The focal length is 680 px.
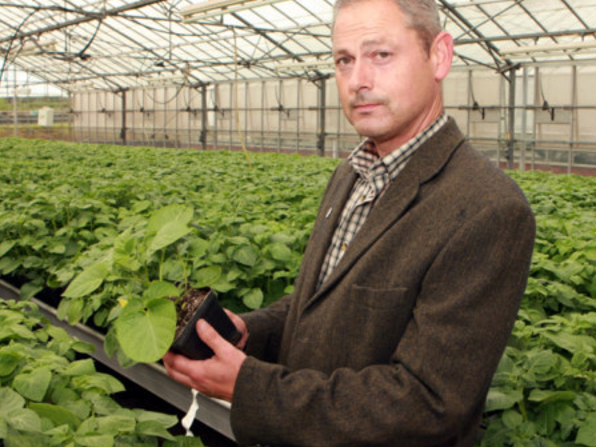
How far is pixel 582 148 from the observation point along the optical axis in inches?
616

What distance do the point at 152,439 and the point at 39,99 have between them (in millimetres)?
33330

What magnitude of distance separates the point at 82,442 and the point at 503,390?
4.01 feet

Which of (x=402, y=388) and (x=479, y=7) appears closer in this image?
(x=402, y=388)

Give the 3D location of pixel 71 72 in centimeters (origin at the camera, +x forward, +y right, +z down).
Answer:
(2829, -954, -634)

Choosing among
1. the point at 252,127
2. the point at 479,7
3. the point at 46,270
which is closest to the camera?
the point at 46,270

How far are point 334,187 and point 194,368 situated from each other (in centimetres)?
62

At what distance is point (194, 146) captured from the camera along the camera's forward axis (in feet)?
86.5

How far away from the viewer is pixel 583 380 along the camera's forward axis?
81.5 inches

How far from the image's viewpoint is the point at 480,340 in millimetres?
1174

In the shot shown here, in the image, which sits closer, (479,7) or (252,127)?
(479,7)

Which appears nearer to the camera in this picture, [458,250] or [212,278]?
[458,250]

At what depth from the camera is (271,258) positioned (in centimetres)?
322

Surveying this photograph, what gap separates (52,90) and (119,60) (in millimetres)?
8733

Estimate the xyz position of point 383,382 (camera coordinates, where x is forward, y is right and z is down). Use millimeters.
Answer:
(1196, 149, 278)

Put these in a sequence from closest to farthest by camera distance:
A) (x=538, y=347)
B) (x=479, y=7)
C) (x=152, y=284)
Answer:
(x=152, y=284) < (x=538, y=347) < (x=479, y=7)

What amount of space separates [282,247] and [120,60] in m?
23.8

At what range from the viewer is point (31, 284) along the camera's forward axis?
3706 mm

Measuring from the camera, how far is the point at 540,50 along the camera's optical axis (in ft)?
39.4

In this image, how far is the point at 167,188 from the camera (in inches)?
208

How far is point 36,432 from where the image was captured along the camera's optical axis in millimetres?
1322

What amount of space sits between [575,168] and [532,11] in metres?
3.98

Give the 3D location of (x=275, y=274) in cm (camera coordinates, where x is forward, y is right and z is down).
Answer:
(303, -10, 23)
